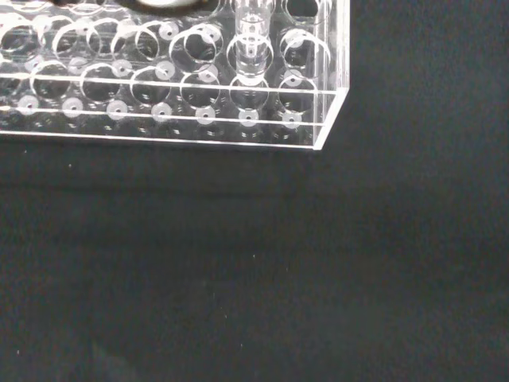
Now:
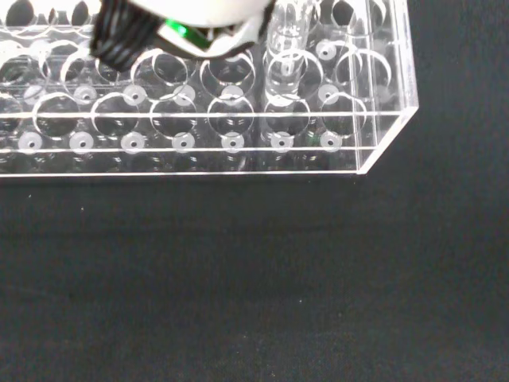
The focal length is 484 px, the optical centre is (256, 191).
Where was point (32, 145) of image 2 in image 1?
[29, 106]
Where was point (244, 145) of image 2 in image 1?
[215, 117]
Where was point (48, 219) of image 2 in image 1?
[39, 172]
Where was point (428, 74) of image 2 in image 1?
[384, 65]
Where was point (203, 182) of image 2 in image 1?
[177, 149]
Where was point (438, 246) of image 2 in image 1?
[378, 216]
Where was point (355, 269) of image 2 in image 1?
[303, 231]
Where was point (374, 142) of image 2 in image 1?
[322, 119]
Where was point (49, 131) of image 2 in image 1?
[45, 95]
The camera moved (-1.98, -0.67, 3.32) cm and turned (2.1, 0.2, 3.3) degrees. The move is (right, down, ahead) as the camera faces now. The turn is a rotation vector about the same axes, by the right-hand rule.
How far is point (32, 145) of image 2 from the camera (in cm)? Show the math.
Match in image 1: (29, 106)
Lens distortion: small
With the camera's turn undone = (29, 106) rotated by (-2.1, -0.2, -3.3) degrees = (24, 137)
Parallax in x = 24 − 32 = -8 px, too small to triangulate
Estimated depth ≈ 23.2 cm
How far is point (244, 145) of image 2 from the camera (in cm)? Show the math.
Match in image 1: (215, 117)
Lens distortion: small
With the camera's turn undone = (215, 117) rotated by (-2.1, -0.2, -3.3) degrees = (210, 138)
Parallax in x = 210 − 244 = -34 px
Pixels from centre = 210 − 256 = -46 px
Depth = (focal length × move right − pixels from centre × move ahead) / parallax = (484 × (-1.98) − (-46) × 3.32) / (-34) = (-958.32 − (-152.72)) / (-34) = -805.6 / (-34) = 23.7 cm
